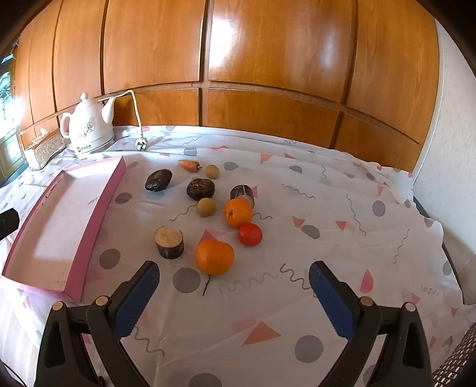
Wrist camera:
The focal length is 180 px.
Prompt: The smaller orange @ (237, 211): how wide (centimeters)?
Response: 3.8 centimeters

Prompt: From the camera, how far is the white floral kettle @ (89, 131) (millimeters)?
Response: 362 millimeters

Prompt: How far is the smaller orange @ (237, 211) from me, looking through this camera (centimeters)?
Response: 23.3 centimeters

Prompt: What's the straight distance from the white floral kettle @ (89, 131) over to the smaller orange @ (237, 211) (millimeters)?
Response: 483 millimeters

